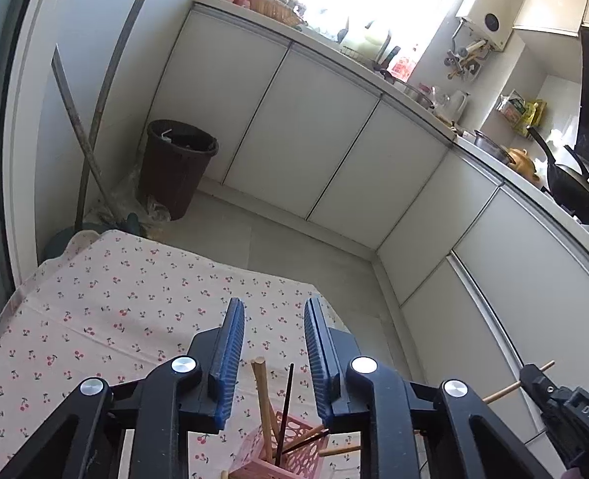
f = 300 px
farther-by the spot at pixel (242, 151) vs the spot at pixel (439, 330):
22 cm.
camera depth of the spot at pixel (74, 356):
30 cm.
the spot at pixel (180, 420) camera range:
6 cm.
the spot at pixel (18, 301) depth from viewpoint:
30 cm.
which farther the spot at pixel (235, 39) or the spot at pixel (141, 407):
The spot at pixel (235, 39).
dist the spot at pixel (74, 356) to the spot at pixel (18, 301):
13 cm.
